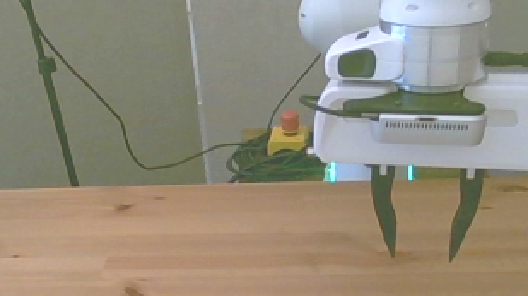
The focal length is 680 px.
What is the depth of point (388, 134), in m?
0.585
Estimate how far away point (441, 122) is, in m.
0.570
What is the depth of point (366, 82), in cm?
55.9
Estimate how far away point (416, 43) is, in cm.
52.0
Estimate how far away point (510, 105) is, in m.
0.550
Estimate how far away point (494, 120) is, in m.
0.561
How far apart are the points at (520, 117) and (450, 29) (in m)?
0.099
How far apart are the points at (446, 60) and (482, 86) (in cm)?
4.7
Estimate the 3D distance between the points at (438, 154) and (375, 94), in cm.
7.7
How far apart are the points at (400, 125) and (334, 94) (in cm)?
6.3
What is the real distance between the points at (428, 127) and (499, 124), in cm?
5.8
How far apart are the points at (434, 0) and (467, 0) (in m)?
0.025
